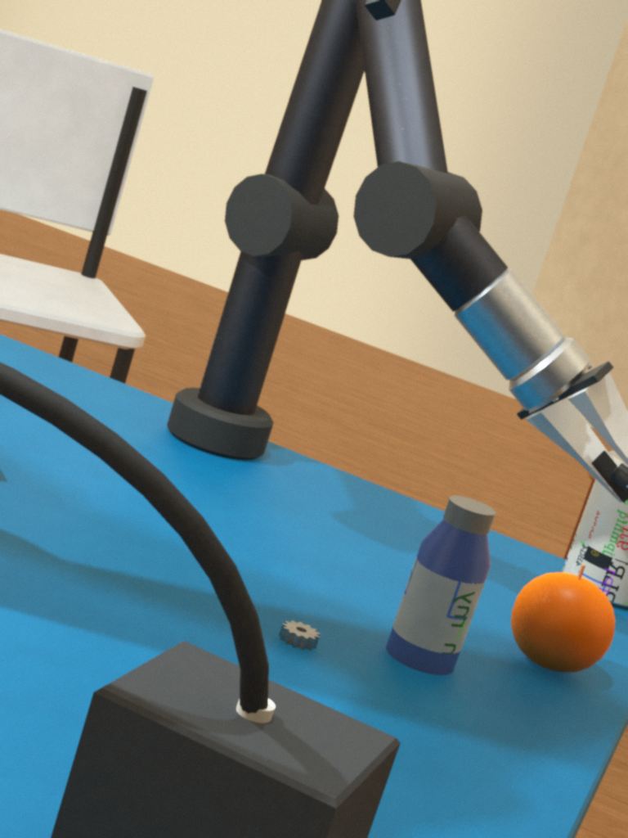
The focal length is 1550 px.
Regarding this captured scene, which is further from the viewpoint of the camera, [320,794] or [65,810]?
[65,810]

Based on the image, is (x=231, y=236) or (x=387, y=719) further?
(x=231, y=236)

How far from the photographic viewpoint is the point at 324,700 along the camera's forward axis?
0.869 m

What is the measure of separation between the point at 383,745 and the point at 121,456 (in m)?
0.151

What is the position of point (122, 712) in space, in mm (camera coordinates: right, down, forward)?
(-69, 105, 555)

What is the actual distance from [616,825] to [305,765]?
1.983 metres

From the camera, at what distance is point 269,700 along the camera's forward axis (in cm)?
58.0

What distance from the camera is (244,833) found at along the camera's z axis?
0.543 metres

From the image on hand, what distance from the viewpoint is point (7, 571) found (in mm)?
909

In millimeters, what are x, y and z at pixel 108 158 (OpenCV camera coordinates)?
(-377, -478, 2839)

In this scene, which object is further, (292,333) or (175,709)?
(292,333)

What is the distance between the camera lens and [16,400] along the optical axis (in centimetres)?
55.4

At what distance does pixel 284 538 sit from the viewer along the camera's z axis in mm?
1128

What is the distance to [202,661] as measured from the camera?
60.9 cm

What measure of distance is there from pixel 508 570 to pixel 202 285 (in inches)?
189.02

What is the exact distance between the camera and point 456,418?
4.996 m

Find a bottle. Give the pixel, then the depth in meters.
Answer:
(443, 589), 0.944 meters

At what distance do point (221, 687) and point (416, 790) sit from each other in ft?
0.790
